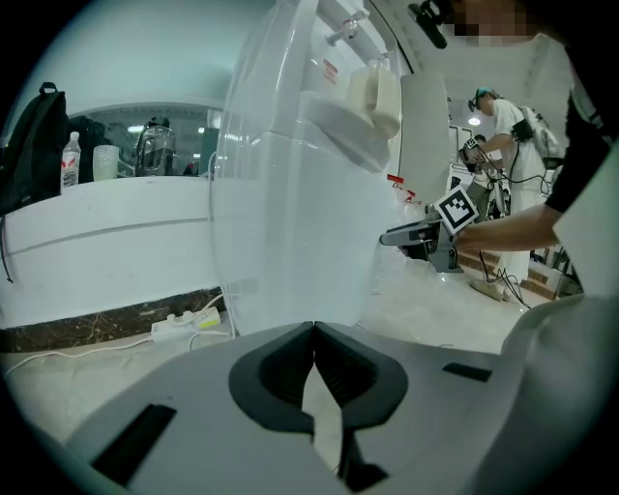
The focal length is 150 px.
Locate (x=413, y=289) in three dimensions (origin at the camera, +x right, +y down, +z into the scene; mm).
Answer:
(512, 214, 636)

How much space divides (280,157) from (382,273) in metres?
0.642

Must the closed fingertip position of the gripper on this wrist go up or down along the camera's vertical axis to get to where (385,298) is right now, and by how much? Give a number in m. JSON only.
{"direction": "down", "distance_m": 0.161}

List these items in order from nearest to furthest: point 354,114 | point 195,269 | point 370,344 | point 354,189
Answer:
point 370,344
point 354,114
point 354,189
point 195,269

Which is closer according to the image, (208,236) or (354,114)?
(354,114)

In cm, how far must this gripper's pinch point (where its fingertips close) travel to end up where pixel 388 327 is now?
42.9

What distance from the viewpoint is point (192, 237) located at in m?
0.296

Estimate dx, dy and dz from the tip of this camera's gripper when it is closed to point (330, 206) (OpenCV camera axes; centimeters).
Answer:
(1.5, -10.5, 6.8)

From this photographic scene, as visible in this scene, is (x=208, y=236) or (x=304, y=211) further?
(x=208, y=236)

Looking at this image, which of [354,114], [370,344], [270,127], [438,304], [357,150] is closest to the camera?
[370,344]

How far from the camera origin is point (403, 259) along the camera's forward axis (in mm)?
854

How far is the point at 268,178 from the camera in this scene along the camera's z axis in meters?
0.121

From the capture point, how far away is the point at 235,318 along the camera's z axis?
0.308 meters

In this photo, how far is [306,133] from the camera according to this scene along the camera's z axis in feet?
0.407

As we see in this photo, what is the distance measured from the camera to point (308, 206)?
6.10 inches

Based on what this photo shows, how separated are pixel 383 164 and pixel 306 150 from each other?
18.2 centimetres

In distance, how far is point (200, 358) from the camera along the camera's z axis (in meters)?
0.051

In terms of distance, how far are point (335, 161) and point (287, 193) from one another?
7.8 cm

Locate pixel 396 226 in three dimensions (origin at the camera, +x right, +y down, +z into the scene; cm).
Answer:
(34.9, -8.5, 55.4)

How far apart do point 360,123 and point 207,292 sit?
1.596 feet

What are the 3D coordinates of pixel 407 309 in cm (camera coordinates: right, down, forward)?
(37.5, 24.5, 48.7)

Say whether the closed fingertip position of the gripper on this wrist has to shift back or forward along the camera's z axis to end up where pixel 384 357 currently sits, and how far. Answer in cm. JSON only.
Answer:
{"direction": "back", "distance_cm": 5.4}

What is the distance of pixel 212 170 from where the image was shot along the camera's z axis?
290mm

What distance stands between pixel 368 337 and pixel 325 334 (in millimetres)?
28

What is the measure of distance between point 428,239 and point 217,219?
1.426ft

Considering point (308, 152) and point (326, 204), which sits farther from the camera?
point (326, 204)

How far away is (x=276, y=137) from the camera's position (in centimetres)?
10.9
